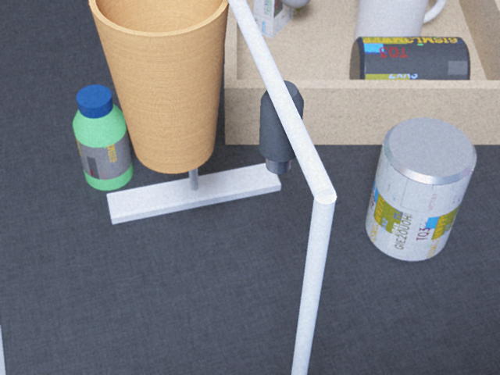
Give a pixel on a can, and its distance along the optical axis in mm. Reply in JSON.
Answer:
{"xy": [419, 187], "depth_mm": 544}

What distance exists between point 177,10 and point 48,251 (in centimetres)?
30.4

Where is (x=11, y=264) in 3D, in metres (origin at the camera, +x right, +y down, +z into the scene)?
(-0.208, 0.067, 0.611)

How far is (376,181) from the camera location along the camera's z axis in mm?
587

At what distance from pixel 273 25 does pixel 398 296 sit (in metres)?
0.365

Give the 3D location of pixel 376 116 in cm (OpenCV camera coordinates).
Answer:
(12.4, -6.9, 68.4)

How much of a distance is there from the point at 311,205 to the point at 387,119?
11.7 cm

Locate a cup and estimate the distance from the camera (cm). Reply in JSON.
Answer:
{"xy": [166, 75], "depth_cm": 35.5}

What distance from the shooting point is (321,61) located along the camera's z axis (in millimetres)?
795

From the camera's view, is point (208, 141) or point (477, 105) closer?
point (208, 141)

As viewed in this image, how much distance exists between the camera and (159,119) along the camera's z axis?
383 millimetres

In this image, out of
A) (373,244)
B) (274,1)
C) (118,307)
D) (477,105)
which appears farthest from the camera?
(274,1)

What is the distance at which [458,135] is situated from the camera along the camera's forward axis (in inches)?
22.32

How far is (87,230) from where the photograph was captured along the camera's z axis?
636 millimetres

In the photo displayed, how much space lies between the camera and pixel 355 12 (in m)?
0.857

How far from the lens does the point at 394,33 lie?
766mm

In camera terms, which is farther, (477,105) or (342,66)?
(342,66)

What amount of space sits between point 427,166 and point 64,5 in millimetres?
528

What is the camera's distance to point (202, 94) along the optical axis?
0.378 m
